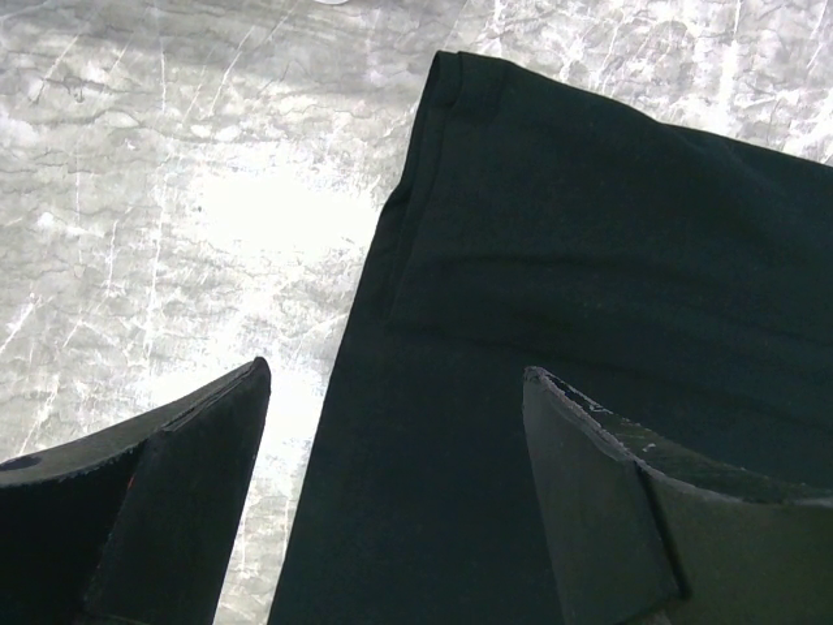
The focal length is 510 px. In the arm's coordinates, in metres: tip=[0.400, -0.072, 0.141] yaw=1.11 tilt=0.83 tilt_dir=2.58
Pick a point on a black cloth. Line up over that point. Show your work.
Black cloth: pixel (596, 244)
Where the gripper would land: (381, 336)
Gap right in the image ≈ 0.114 m
Gap up in the image ≈ 0.050 m
Image right, in the arm's axes = (cos(yaw), sin(yaw)) = (cos(1.11), sin(1.11)) = (0.445, 0.896)
Image up, in the arm's axes = (-sin(yaw), cos(yaw)) = (-0.896, 0.445)
Move = gap right · image right + gap up · image up = 0.114 · (0.445, 0.896) + 0.050 · (-0.896, 0.445) = (0.006, 0.124) m
Target = tip + move = (0.400, -0.072) + (0.006, 0.124) = (0.406, 0.052) m
Length of the move = √(0.006² + 0.124²) = 0.124 m
Already lined up (within 0.02 m)? 0.124 ≥ 0.02, so no
